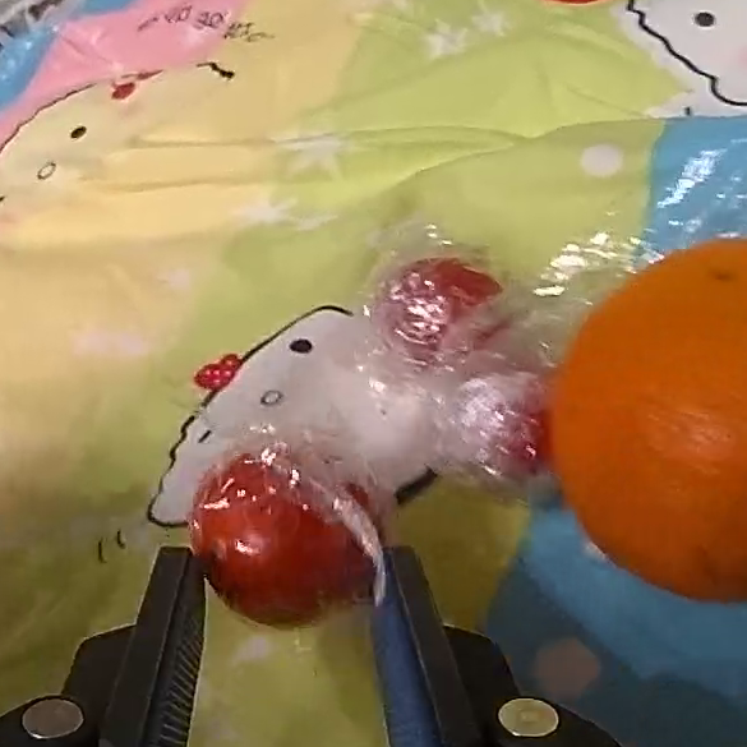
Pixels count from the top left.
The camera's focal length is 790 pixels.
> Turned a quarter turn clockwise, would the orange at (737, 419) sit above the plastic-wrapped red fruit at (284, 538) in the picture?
No
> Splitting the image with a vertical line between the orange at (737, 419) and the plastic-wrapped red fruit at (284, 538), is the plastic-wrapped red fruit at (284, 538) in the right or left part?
Left
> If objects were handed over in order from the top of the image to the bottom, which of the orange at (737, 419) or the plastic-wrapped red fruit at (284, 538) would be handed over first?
The orange
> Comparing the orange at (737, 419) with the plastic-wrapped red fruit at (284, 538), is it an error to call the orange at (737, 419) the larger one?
No
